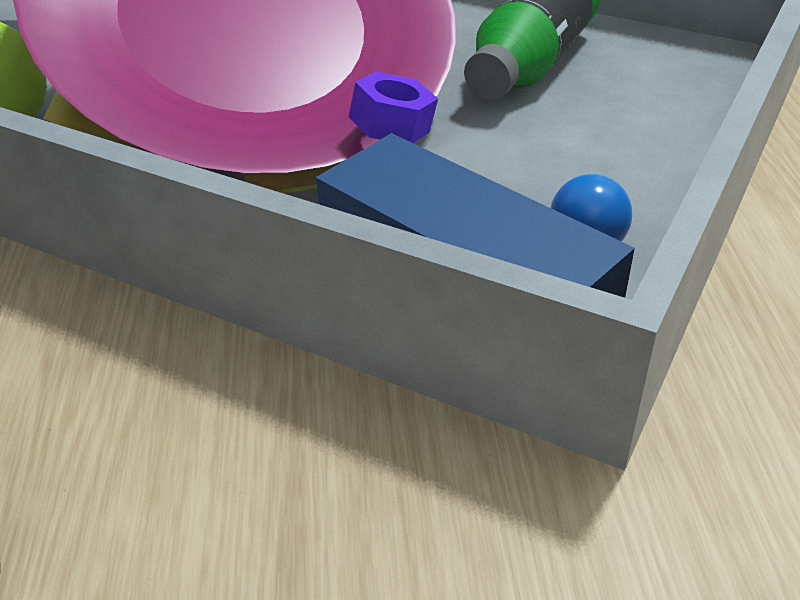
Question: Depth reading at the bottle at (523,43)?
[A] 103 cm
[B] 55 cm
Answer: B

Question: Which of these is closer to the viewer: the spot at (569,127) or the ball at (596,204)?
[A] the spot at (569,127)
[B] the ball at (596,204)
Answer: B

Question: Farther one, the spot at (120,503) or the spot at (369,133)?
[A] the spot at (369,133)
[B] the spot at (120,503)
Answer: A

Question: Find the distance between the nut at (390,112) and the camera.
[A] 46 cm
[B] 6 cm
[C] 23 cm
[D] 11 cm
Answer: A

Question: For this image, determine the depth of the spot at (670,197).
[A] 87 cm
[B] 270 cm
[C] 153 cm
[D] 49 cm
Answer: D

Question: In terms of depth, which comes first from the camera: the spot at (484,202) or the spot at (289,21)?
[A] the spot at (484,202)
[B] the spot at (289,21)
Answer: A

